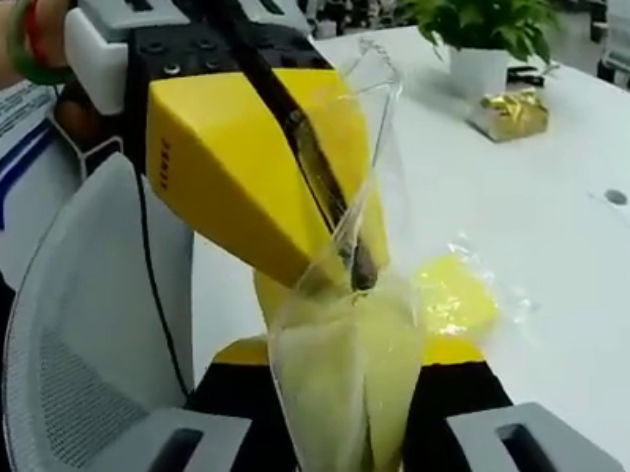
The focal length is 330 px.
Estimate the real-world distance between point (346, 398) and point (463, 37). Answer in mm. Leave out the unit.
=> 746
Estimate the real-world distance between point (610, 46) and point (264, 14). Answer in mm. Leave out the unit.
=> 3627
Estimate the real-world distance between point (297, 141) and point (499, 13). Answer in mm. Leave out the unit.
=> 713
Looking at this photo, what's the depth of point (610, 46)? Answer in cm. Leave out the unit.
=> 179.2
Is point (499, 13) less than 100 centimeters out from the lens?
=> yes
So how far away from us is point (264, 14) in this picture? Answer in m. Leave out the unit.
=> 0.084
